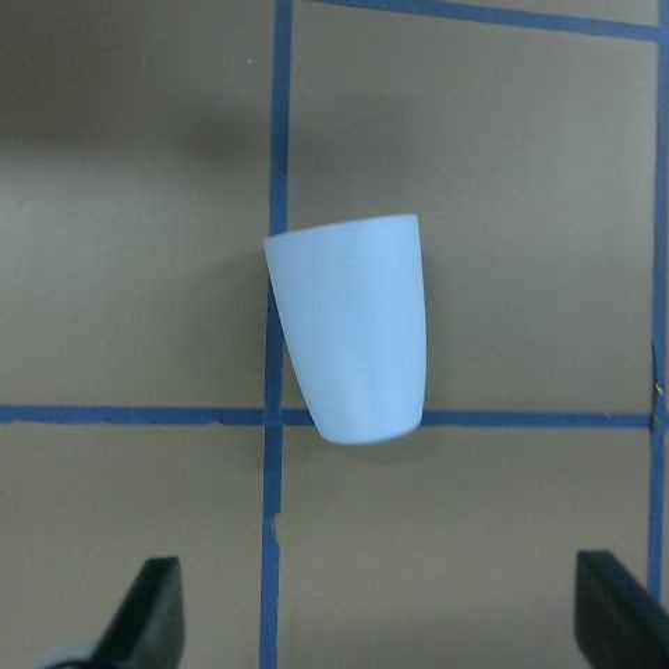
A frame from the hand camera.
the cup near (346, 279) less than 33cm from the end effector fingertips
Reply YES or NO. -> YES
